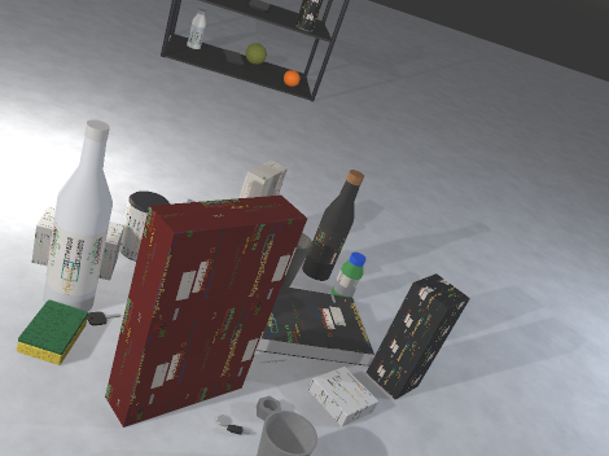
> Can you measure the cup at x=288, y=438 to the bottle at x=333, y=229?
47.6 centimeters
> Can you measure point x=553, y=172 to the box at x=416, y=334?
178.7 centimeters
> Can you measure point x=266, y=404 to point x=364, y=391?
16.5 centimeters
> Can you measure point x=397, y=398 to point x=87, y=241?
54.8 centimeters
